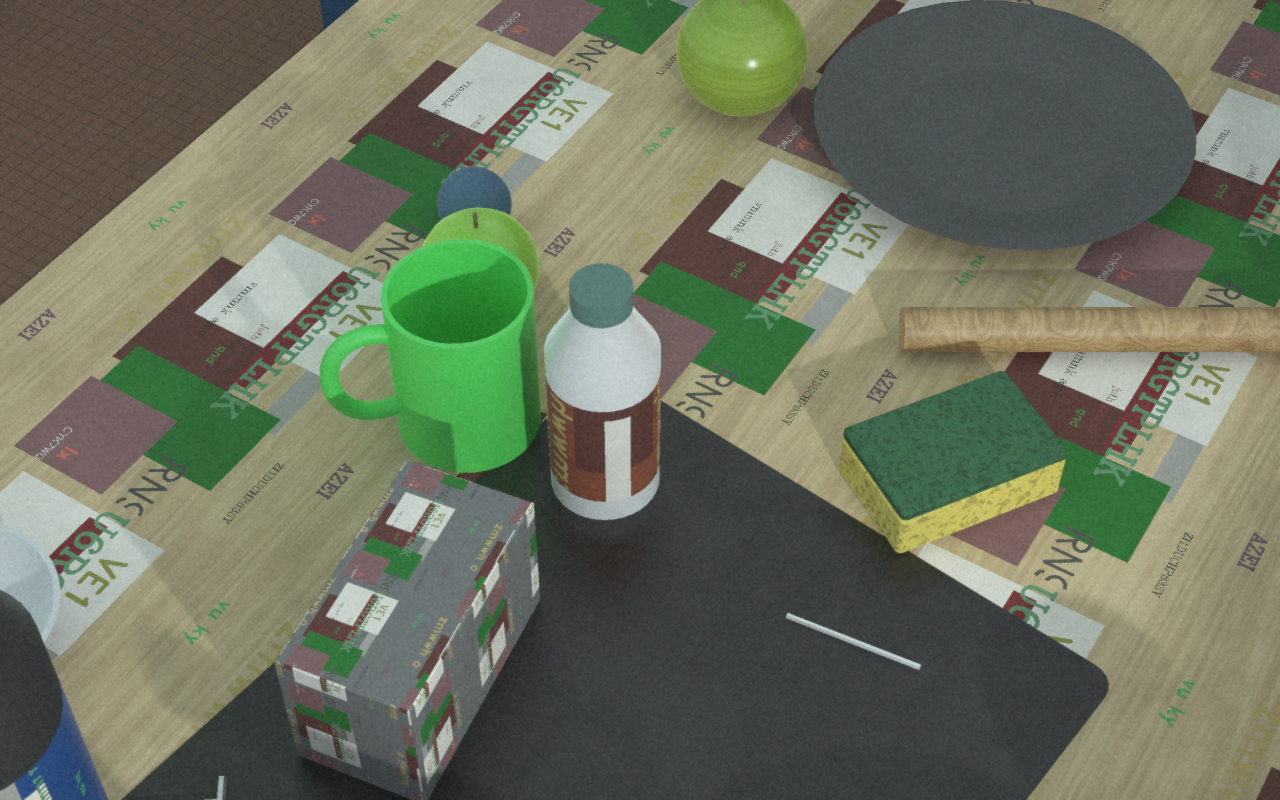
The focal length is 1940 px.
Prompt: Of the two, the plate at column 1005, row 125 and the box at column 411, row 630, which is closest to the camera?
Response: The box.

Prompt: What is the distance between the camera and the mug at column 452, row 384? Roughly is fine.
Response: 38 inches.

Prompt: Answer this for the image: pixel column 1078, row 26 closer to the camera than pixel column 571, row 305?
Response: Nope.

Prompt: I'm trying to tell which is farther from the camera, pixel column 1058, row 146 or pixel column 447, row 390.
Response: Pixel column 1058, row 146.

Prompt: How much distance lies between the box at column 411, row 630 and the mug at column 452, row 384, point to point? Roughly is fine.
Response: 6 inches.

